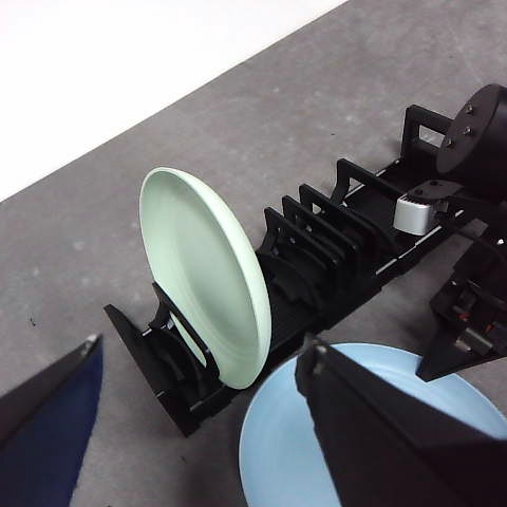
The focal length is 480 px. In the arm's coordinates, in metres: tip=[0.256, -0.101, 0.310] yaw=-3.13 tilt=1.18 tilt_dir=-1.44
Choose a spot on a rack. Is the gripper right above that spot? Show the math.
Rack: pixel (321, 243)
Going straight down, the gripper lands: below the picture
Offset right in the picture: about 0.054 m
Offset up in the picture: about 0.255 m
Picture right, in the arm's axes = (cos(yaw), sin(yaw)) = (cos(-3.13), sin(-3.13)) = (-1.000, -0.012)
Picture up, in the arm's axes = (-sin(yaw), cos(yaw)) = (0.012, -1.000)
Move = offset right * picture right + offset up * picture up = 0.054 * (-1.000, -0.012) + 0.255 * (0.012, -1.000) = (-0.051, -0.256) m
Target = tip + move = (0.256, -0.101) + (-0.051, -0.256) = (0.205, -0.357) m
Length of the move = sqrt((-0.051)^2 + (-0.256)^2) = 0.261 m
Lined up (within 0.02 m)? 0.261 >= 0.02, so no
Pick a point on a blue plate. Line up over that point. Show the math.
Blue plate: pixel (289, 448)
Going straight down, the gripper lands: below the picture
Offset right in the picture: about -0.011 m
Offset up in the picture: about 0.104 m
Picture right, in the arm's axes = (cos(yaw), sin(yaw)) = (cos(-3.13), sin(-3.13)) = (-1.000, -0.012)
Picture up, in the arm's axes = (-sin(yaw), cos(yaw)) = (0.012, -1.000)
Move = offset right * picture right + offset up * picture up = -0.011 * (-1.000, -0.012) + 0.104 * (0.012, -1.000) = (0.012, -0.104) m
Target = tip + move = (0.256, -0.101) + (0.012, -0.104) = (0.268, -0.205) m
Length of the move = sqrt(0.012^2 + (-0.104)^2) = 0.105 m
Already lined up (within 0.02 m)? 0.105 >= 0.02, so no
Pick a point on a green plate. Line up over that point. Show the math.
Green plate: pixel (201, 269)
Going straight down, the gripper lands: below the picture
Offset right in the picture: about -0.060 m
Offset up in the picture: about 0.240 m
Picture right, in the arm's axes = (cos(yaw), sin(yaw)) = (cos(-3.13), sin(-3.13)) = (-1.000, -0.012)
Picture up, in the arm's axes = (-sin(yaw), cos(yaw)) = (0.012, -1.000)
Move = offset right * picture right + offset up * picture up = -0.060 * (-1.000, -0.012) + 0.240 * (0.012, -1.000) = (0.063, -0.239) m
Target = tip + move = (0.256, -0.101) + (0.063, -0.239) = (0.319, -0.340) m
Length of the move = sqrt(0.063^2 + (-0.239)^2) = 0.247 m
Already lined up (within 0.02 m)? 0.247 >= 0.02, so no
